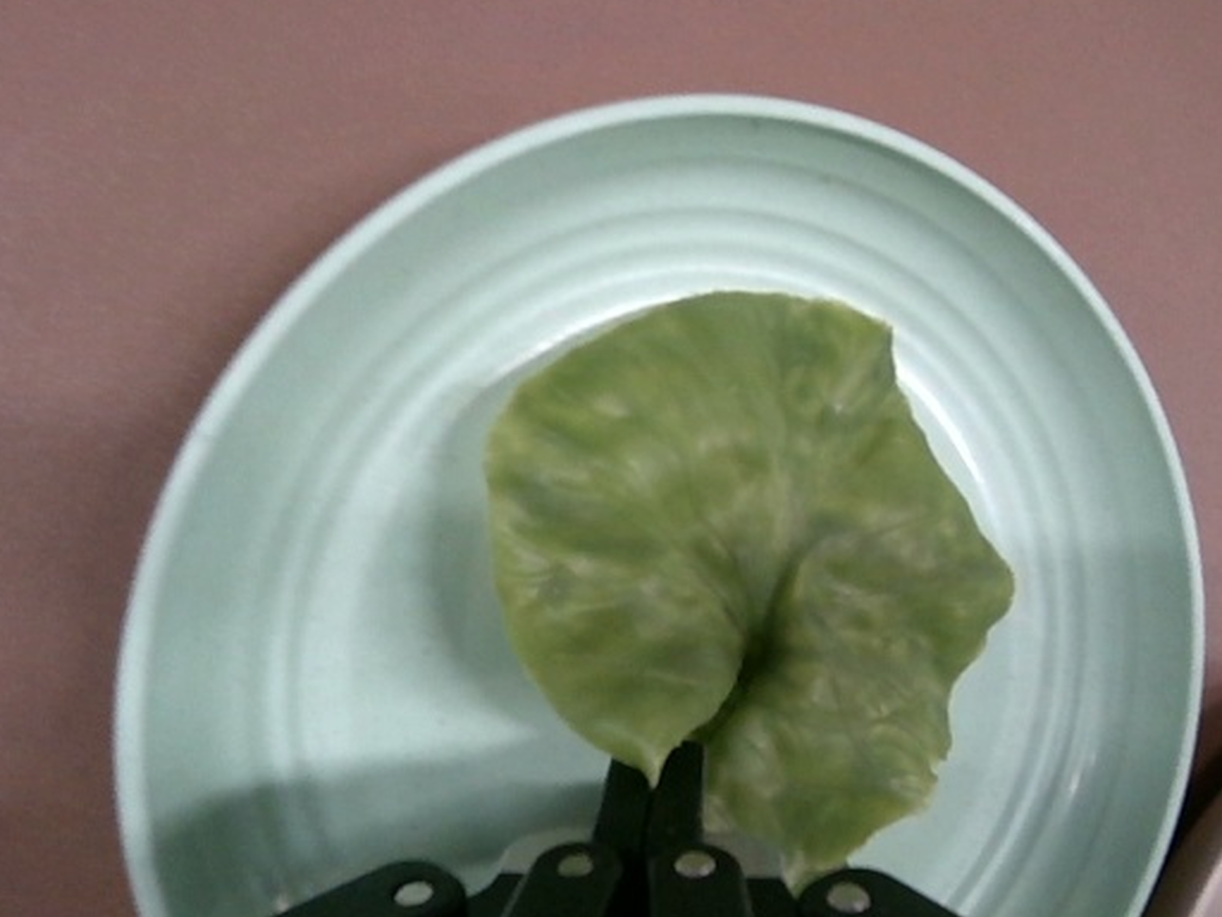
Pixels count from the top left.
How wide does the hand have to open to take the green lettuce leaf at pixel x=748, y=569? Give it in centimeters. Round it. 8 centimeters.
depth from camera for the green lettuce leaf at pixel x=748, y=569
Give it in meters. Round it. 0.16 meters.
